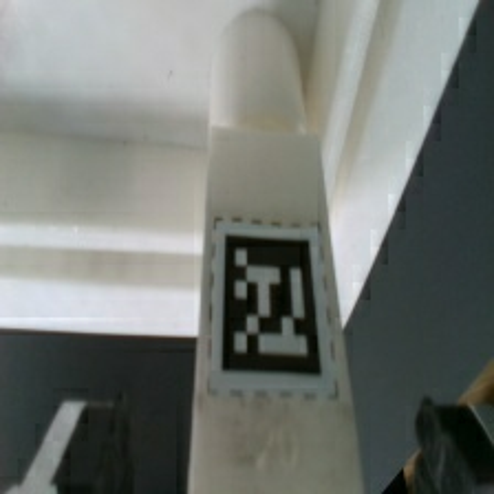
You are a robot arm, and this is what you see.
Find the distance between the black-and-white square marker and the camera. Measure in meters. Number only. 0.075
The black-and-white square marker: how wide (meters)? Number only. 0.025
